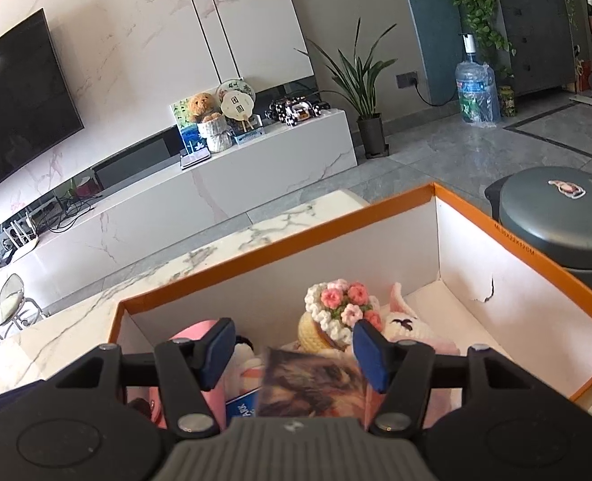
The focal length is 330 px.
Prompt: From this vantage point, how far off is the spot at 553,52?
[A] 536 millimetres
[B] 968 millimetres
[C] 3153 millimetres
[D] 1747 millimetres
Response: D

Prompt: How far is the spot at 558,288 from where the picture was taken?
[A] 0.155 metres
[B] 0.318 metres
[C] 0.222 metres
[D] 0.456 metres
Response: A

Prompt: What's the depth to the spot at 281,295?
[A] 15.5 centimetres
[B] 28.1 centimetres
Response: B

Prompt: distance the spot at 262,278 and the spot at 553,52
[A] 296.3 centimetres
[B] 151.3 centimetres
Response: A

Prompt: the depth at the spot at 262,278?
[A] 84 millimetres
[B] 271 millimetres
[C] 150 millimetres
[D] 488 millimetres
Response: B

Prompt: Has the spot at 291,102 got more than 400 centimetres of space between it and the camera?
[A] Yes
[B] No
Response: B

